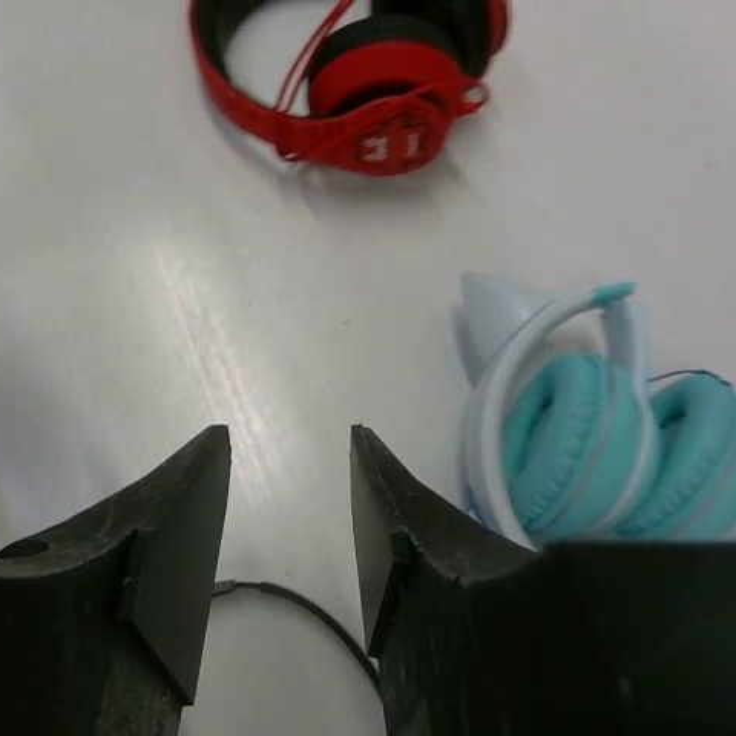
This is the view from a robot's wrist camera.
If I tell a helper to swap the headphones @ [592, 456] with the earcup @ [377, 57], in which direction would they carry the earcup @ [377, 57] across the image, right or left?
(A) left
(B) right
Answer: B
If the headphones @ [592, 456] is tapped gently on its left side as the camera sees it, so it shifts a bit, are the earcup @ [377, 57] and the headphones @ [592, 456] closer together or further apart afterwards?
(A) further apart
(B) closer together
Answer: A
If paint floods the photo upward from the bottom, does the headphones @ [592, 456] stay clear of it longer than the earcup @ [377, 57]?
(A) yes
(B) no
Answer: B
